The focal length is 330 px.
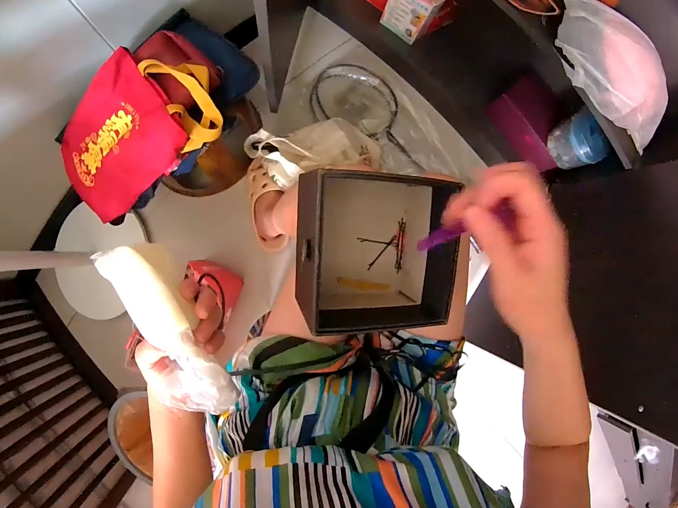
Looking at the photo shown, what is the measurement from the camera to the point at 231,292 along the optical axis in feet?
2.348

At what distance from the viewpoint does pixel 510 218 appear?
0.176m

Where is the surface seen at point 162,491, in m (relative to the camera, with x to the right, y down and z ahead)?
(-0.185, 0.254, 0.238)

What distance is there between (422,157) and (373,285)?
0.578m

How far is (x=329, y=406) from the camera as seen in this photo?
1.078 feet

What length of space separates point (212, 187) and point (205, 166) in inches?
4.00

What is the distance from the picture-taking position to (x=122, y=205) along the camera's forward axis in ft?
1.533

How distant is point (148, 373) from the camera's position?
227mm

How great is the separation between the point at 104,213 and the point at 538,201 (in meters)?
0.625

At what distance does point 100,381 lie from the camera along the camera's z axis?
67.4cm

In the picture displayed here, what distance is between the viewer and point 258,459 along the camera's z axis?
0.744ft

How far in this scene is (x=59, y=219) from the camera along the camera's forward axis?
69.3 centimetres

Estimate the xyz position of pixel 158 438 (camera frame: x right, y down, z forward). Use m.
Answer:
(-0.181, 0.187, 0.252)

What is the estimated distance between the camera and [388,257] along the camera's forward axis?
0.378m

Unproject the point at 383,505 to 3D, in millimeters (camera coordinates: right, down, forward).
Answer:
(40, 201, 202)
